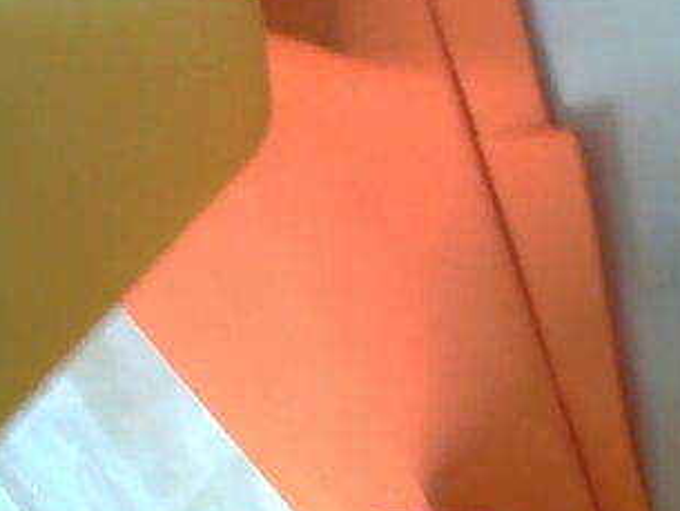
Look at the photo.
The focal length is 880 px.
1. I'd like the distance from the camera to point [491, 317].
7.9 cm.
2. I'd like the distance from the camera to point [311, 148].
9.0 cm.
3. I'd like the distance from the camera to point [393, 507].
9.8 cm.
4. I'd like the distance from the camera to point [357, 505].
10.3 cm.
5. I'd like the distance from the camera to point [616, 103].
6.4 cm.
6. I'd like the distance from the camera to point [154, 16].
6.2 cm.
